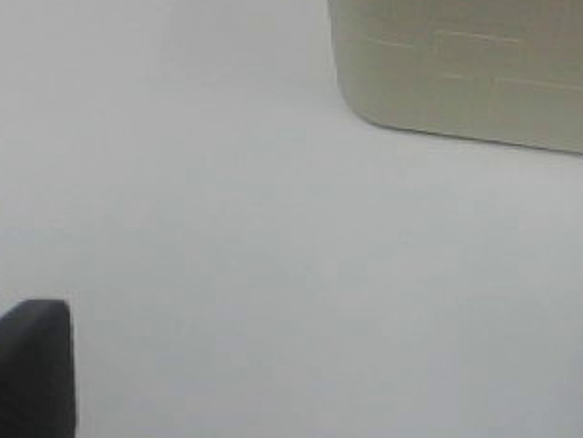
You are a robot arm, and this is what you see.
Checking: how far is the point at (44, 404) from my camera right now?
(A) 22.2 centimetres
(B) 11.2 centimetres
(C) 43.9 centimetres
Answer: B
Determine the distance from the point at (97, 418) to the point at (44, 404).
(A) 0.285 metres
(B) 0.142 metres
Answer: A
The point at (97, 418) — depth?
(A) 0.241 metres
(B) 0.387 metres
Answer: B
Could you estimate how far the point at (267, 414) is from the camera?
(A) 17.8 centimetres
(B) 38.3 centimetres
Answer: B
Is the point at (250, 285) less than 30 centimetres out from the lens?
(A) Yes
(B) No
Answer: B
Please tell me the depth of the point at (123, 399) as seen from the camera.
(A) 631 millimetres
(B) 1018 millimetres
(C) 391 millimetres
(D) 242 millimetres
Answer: C
